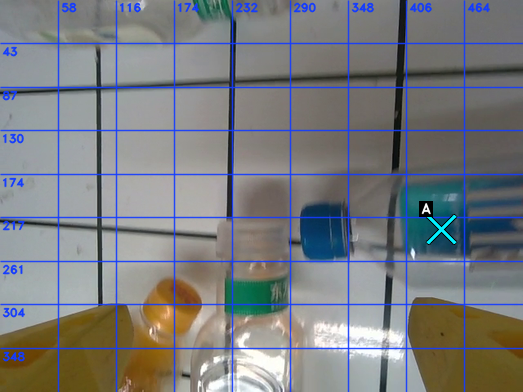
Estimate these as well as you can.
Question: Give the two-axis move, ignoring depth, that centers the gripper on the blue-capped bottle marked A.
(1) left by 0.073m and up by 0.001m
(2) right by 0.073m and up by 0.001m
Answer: (2) right by 0.073m and up by 0.001m

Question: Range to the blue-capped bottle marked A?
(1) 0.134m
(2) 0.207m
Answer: (1) 0.134m

